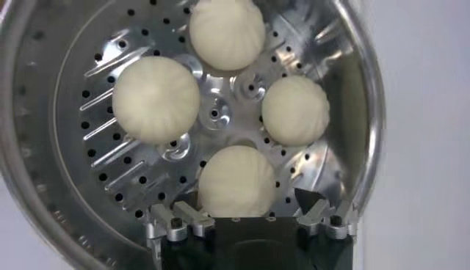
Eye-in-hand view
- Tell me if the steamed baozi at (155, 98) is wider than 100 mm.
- nope
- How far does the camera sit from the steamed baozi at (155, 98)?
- 7.5 in
